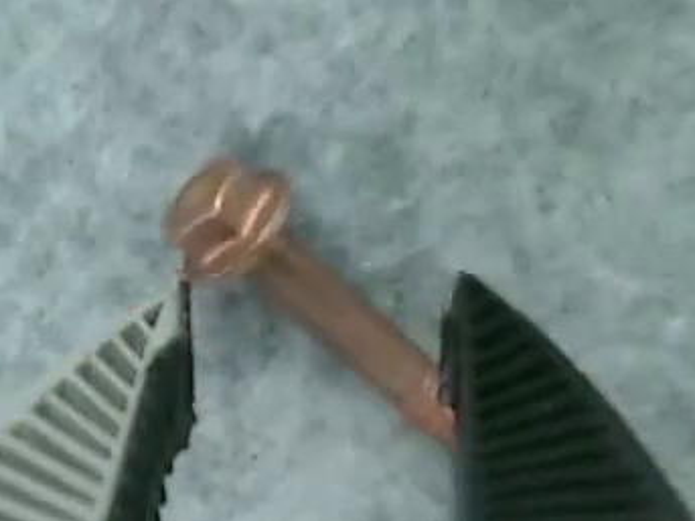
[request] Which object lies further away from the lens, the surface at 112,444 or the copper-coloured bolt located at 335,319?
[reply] The copper-coloured bolt located at 335,319.
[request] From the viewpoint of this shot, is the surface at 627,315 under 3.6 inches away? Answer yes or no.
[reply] No.
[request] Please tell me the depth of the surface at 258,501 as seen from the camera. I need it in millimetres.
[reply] 160 millimetres.
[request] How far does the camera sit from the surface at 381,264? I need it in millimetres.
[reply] 149 millimetres.
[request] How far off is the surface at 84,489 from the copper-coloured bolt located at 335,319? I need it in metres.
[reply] 0.057 metres.
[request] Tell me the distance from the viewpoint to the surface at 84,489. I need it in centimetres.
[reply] 9.3 centimetres.
